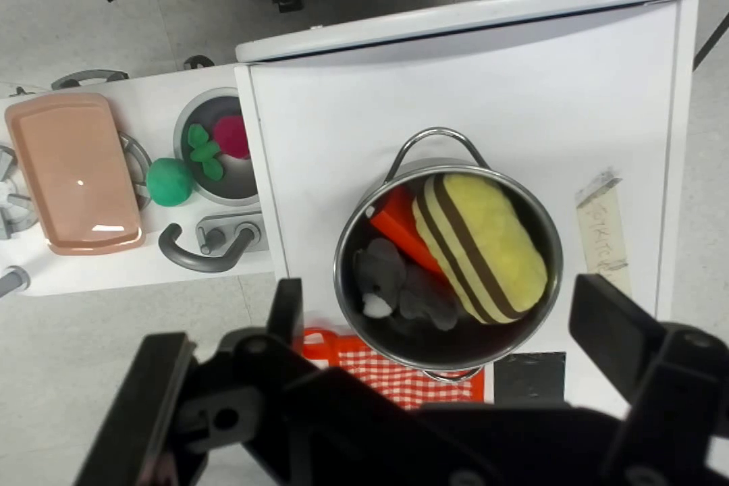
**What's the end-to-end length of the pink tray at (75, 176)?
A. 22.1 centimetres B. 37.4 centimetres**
A.

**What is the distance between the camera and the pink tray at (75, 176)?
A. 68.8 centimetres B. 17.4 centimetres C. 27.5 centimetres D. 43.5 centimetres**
A.

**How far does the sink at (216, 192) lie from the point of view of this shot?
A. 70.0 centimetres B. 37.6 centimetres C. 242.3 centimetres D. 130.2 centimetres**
A.

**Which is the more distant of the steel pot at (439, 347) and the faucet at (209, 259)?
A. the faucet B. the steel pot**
A.

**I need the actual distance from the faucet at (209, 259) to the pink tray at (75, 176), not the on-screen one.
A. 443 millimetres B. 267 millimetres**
B.

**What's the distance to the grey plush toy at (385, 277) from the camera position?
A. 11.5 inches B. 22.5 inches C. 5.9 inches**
A.

